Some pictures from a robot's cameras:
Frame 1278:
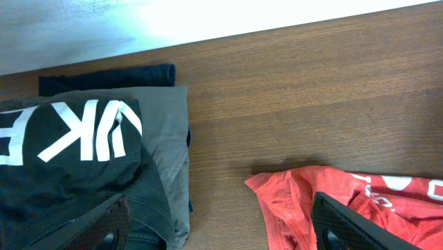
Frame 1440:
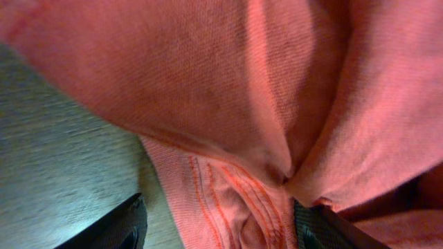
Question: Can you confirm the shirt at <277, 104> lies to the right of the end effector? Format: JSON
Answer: {"answer": true}

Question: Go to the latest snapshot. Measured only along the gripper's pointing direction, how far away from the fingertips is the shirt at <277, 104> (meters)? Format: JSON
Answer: {"answer_m": 0.009}

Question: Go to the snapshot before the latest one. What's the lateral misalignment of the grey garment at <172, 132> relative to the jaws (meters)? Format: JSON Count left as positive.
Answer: {"left_m": 0.070}

